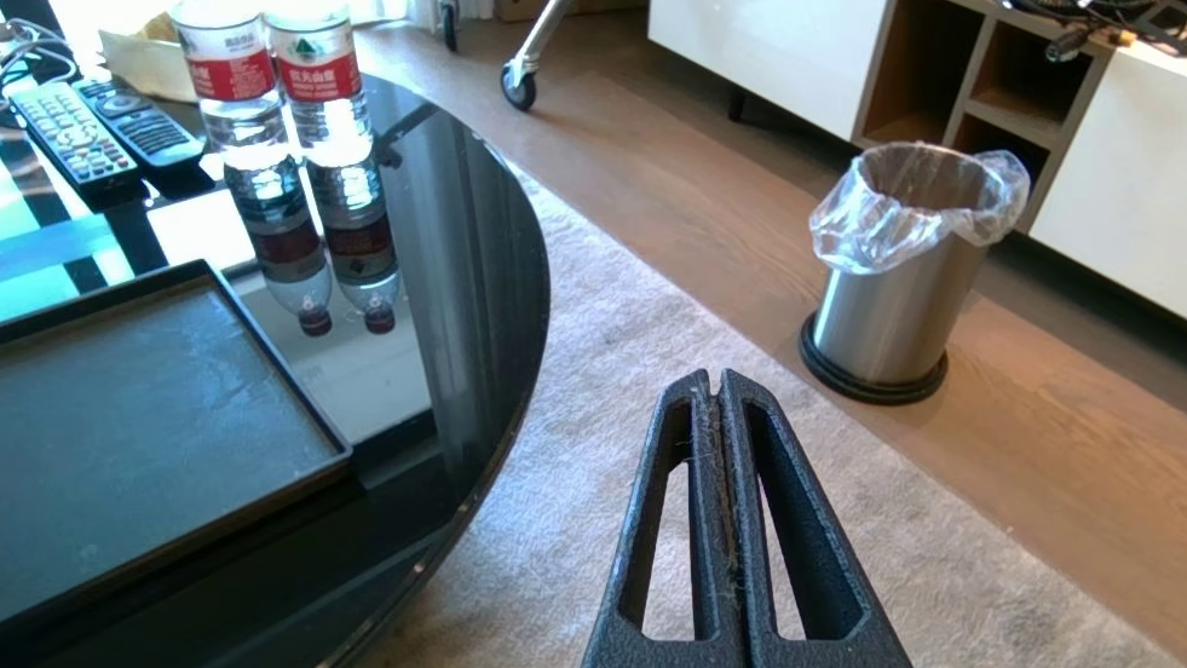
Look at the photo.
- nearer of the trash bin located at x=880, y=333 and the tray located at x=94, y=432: tray
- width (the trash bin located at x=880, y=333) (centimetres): 23.6
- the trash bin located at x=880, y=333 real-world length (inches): 14.2
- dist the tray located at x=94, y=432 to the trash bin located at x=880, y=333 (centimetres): 93.7
